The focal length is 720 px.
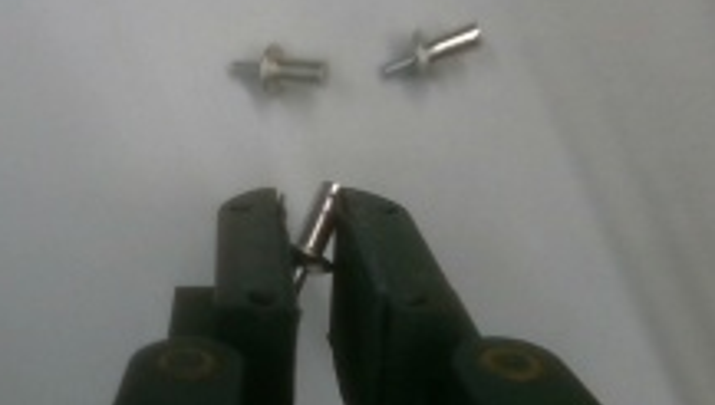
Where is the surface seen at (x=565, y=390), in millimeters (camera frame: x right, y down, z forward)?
(18, 17, 69)

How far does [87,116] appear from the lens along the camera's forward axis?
0.119m

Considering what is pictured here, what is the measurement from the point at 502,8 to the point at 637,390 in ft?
0.234

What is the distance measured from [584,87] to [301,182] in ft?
0.172

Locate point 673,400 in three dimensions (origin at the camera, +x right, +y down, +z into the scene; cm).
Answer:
(5.5, 3.5, 13.7)

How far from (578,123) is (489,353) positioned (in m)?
0.070

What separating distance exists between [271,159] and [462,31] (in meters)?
0.040

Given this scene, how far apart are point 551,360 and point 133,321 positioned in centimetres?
7.5

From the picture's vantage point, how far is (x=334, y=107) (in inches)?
4.96

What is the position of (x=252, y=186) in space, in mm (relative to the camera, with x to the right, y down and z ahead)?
(-19, -3, 124)

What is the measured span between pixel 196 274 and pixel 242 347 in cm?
5.0

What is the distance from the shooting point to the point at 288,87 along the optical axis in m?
0.125

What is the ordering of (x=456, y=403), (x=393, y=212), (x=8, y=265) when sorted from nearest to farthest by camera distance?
(x=456, y=403), (x=393, y=212), (x=8, y=265)

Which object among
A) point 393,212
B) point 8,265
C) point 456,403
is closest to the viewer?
point 456,403

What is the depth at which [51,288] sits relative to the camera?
119mm

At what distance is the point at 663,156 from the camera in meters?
0.136

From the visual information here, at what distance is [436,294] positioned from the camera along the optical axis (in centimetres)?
8.0

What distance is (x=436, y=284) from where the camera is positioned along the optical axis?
0.267 ft

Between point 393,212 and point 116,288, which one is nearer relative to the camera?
point 393,212

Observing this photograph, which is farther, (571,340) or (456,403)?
(571,340)

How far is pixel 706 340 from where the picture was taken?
13.8 cm

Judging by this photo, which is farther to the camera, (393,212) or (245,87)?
(245,87)

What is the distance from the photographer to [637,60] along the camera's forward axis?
13.4cm
